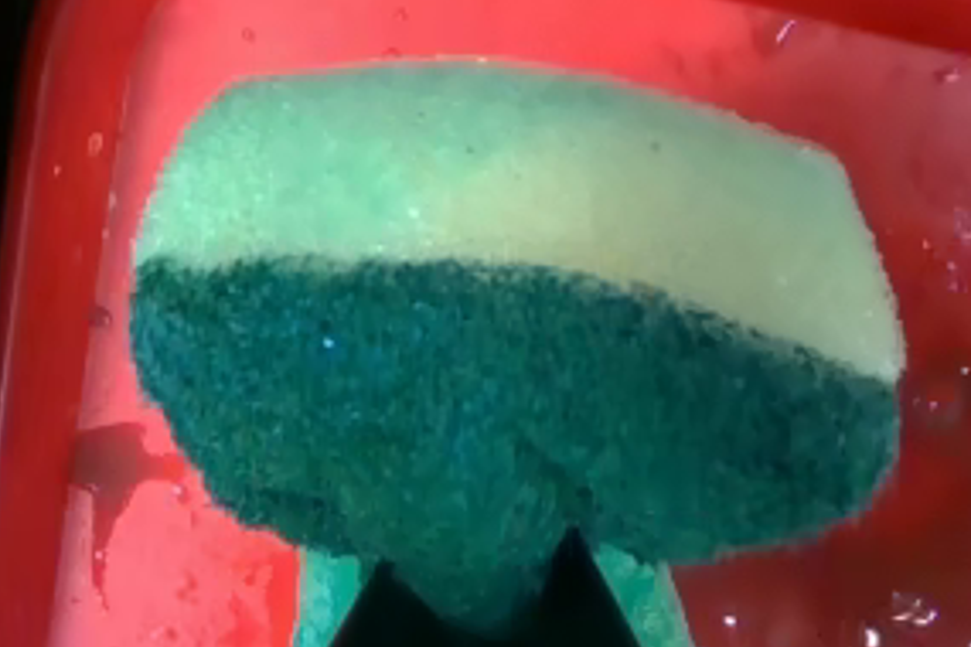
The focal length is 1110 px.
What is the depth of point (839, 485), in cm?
8.9
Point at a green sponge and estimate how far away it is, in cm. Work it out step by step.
Position in the image: (509, 328)
Edges: (469, 625), (561, 77)
Size in pixels = √((561 - 469)² + (625 - 77)²) = 556 px
True size ≈ 4.4 cm
Depth = focal length · true size / size in pixels = 1110 · 4.4 / 556 = 8.8 cm
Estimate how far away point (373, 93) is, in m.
0.089
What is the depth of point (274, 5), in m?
0.184
